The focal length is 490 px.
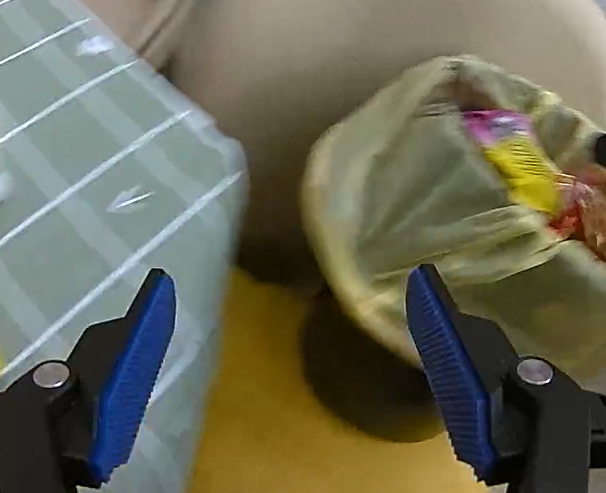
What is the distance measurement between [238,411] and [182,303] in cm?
22.3

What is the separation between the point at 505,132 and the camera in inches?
11.74

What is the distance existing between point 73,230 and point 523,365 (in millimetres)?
193

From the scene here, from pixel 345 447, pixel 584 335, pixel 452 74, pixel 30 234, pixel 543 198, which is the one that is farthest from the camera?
pixel 345 447

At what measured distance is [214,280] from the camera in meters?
0.23

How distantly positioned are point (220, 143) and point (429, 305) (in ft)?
0.59

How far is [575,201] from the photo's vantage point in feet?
0.87

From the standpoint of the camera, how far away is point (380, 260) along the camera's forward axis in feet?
0.89

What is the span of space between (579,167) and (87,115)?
0.36 m

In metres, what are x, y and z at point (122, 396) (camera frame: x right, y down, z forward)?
(-0.031, 0.028, 0.080)

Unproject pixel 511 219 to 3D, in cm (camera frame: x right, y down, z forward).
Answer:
(9.9, -1.0, 22.0)

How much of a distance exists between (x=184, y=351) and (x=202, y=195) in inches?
3.04

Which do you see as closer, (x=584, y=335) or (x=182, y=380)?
(x=182, y=380)

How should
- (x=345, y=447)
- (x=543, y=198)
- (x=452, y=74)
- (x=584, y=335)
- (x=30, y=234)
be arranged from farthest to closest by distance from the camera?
(x=345, y=447), (x=452, y=74), (x=543, y=198), (x=584, y=335), (x=30, y=234)

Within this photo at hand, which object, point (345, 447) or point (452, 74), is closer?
point (452, 74)

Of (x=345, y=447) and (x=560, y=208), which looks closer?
(x=560, y=208)

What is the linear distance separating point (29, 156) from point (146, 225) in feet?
0.23

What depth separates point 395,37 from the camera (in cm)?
31.1

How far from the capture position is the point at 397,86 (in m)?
0.31

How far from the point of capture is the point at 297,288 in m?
0.47

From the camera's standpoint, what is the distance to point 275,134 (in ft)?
1.11

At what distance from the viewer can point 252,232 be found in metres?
0.41

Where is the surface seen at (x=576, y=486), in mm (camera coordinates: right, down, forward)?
(37, 35, 55)
